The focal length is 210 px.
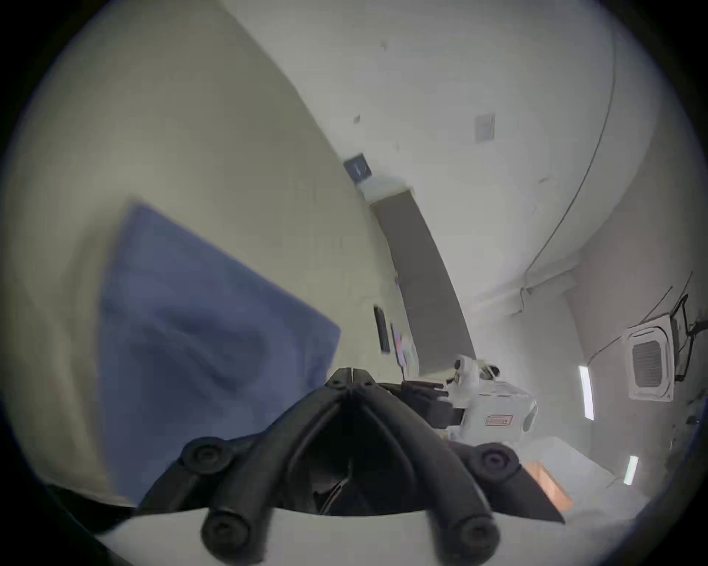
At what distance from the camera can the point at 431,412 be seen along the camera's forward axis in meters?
0.21

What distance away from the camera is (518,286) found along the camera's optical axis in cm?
412.2

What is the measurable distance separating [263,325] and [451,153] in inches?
59.58

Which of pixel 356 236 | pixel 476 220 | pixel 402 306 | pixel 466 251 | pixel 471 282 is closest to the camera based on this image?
pixel 356 236

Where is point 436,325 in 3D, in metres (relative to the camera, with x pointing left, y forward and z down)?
(-0.402, 0.966, 0.205)

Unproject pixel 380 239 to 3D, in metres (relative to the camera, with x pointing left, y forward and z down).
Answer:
(-0.145, 1.145, -0.250)

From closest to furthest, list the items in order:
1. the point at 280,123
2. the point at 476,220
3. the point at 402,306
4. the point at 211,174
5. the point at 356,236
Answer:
the point at 211,174 < the point at 280,123 < the point at 356,236 < the point at 402,306 < the point at 476,220

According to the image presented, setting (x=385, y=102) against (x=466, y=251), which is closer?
(x=385, y=102)

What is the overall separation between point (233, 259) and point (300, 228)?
0.599 feet

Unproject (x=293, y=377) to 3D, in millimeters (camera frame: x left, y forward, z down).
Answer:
(71, 223, 110)

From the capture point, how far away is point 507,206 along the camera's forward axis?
1693 mm

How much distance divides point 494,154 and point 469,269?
6.710 ft

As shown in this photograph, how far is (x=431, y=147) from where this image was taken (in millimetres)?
1091

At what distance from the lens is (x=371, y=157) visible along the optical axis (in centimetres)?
113.3

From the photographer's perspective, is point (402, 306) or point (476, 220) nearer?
point (402, 306)

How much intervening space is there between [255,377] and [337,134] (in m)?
1.20

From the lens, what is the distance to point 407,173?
50.27 inches

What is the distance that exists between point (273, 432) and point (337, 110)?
1209 mm

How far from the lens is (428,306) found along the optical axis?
39.90 inches

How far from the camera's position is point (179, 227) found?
0.447 feet

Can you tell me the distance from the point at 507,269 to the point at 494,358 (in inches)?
92.18

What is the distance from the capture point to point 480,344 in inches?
171.73

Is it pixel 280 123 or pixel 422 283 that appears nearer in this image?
pixel 280 123
